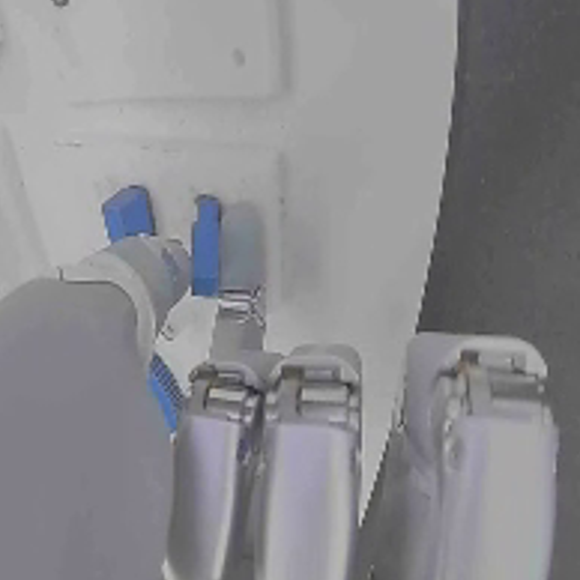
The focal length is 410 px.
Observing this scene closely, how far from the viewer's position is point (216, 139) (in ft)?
0.459

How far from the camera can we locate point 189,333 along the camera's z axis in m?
0.200

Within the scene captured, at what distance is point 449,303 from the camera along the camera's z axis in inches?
5.36

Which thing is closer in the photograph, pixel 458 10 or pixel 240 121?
pixel 458 10

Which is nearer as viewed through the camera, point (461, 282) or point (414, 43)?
point (414, 43)

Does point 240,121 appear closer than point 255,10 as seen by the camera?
No

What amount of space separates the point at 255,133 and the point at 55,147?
10.7cm

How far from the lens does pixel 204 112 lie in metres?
0.137

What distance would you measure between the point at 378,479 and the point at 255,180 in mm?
121

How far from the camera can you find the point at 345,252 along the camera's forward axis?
0.139 metres

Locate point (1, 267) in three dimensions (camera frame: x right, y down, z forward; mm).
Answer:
(-215, -16, 252)

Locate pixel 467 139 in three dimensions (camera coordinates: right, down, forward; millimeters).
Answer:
(52, -33, 112)

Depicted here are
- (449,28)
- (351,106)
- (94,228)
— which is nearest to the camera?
(449,28)

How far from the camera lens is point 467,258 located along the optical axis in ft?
0.417

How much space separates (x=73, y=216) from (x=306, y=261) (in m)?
0.130

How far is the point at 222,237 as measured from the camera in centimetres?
15.0

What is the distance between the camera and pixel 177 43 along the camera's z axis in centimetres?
12.0

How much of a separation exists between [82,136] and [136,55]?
57mm

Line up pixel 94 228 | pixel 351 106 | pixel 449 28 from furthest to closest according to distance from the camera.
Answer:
1. pixel 94 228
2. pixel 351 106
3. pixel 449 28

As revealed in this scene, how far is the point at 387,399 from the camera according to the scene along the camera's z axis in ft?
0.515

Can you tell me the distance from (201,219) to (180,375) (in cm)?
10.6

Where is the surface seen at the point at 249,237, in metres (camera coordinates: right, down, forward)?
(-0.014, -0.015, 0.145)

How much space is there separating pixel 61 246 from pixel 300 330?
15.4 cm
